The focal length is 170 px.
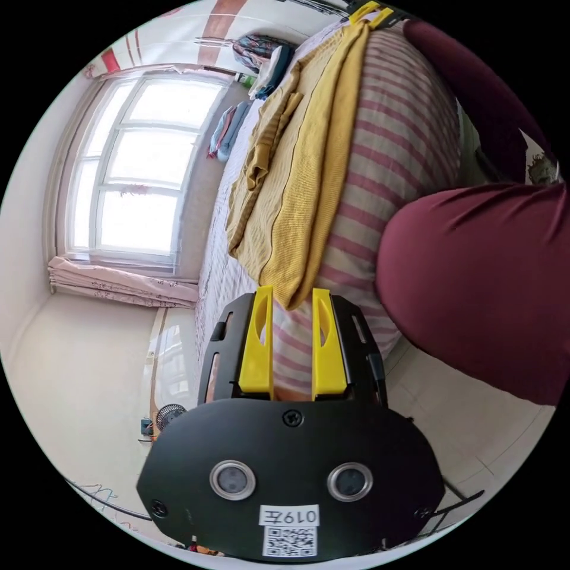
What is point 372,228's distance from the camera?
0.627 feet

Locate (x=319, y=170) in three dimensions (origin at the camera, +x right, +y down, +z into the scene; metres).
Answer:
(0.044, -0.160, 0.191)

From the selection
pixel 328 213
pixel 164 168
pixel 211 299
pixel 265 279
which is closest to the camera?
pixel 328 213

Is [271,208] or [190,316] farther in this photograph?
[190,316]

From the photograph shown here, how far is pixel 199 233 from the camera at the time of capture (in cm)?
220.3

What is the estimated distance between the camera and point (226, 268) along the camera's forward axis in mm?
761

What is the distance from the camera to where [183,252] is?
2213mm

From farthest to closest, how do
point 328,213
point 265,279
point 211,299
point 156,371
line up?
point 156,371
point 211,299
point 265,279
point 328,213

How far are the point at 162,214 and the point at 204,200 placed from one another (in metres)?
0.792

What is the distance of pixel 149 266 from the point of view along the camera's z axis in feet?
6.909

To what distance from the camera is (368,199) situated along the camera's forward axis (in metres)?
0.180

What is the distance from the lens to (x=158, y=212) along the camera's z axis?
2010 mm

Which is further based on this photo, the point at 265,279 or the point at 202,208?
the point at 202,208

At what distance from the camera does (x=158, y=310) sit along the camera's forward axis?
6.992 ft

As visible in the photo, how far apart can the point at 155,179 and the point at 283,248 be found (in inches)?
120.63

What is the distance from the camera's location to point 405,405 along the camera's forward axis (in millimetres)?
565

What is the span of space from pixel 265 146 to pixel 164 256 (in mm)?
2742

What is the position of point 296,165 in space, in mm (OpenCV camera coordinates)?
(15, -201, 231)

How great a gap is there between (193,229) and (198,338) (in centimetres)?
154.3

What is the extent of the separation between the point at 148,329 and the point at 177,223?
1.575m

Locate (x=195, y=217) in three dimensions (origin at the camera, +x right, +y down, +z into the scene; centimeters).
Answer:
(-133.1, -103.9, 208.8)

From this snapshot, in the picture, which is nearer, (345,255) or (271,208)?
(345,255)

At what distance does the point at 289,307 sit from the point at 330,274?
2.90 inches
